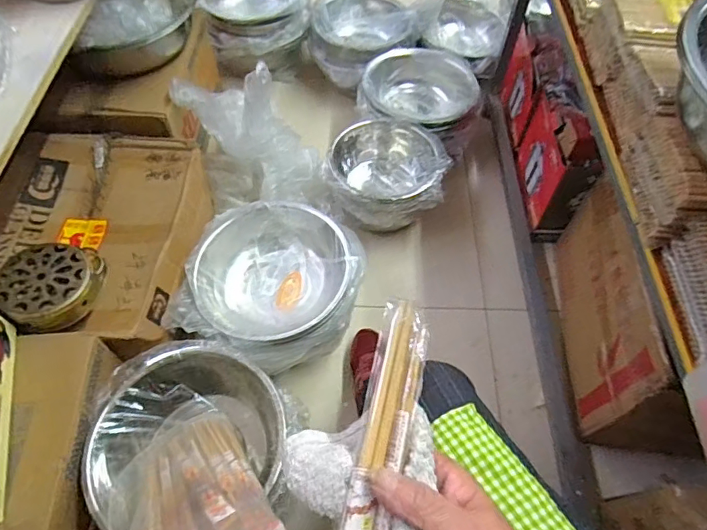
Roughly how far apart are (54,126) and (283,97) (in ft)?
2.214

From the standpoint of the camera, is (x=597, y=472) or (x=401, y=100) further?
(x=401, y=100)

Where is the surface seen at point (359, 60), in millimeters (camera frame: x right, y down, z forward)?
(18, -566, 1348)

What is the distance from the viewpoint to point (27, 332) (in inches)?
31.12

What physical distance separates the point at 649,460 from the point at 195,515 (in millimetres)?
721

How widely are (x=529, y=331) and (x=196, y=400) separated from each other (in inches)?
25.68

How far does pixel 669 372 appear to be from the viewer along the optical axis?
26.32 inches

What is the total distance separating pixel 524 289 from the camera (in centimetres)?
104.6

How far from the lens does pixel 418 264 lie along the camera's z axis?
3.815ft

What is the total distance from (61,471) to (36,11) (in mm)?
773

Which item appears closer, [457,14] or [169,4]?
[169,4]

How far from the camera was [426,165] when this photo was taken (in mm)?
1143

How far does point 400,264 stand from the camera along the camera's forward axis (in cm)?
113.7

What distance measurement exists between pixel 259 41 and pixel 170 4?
1.137 ft

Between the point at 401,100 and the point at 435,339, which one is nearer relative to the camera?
the point at 435,339

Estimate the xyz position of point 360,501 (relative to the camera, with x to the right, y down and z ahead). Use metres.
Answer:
(0.004, 0.134, 0.277)

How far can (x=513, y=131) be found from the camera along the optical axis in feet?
4.236

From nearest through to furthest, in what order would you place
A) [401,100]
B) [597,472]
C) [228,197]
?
1. [597,472]
2. [228,197]
3. [401,100]

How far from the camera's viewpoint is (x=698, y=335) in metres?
0.528

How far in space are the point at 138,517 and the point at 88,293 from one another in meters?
0.386

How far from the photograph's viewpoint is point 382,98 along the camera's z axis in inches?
53.40

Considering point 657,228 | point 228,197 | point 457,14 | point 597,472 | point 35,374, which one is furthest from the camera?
point 457,14

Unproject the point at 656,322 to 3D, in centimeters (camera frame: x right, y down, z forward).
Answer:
(42.5, 8.1, 68.2)
